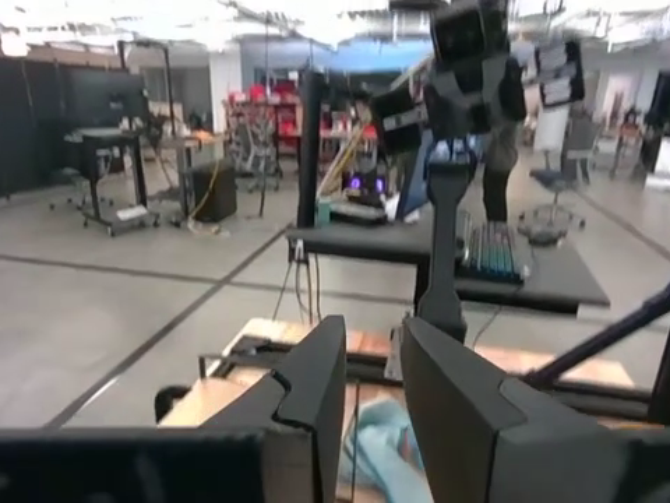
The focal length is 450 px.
Depth reading at pixel (87, 417)? Report lengths in m. Round it. Number only. 1.9
distance from pixel (21, 329) to pixel (24, 282)? Report lengths in m. Round it. Number only. 0.7
Which sits in front relative to the camera, pixel (412, 327) or pixel (221, 57)? pixel (412, 327)
What is the range offset of pixel (62, 172) behind pixel (21, 329)? Report lengths in m. Round it. Number only. 2.5
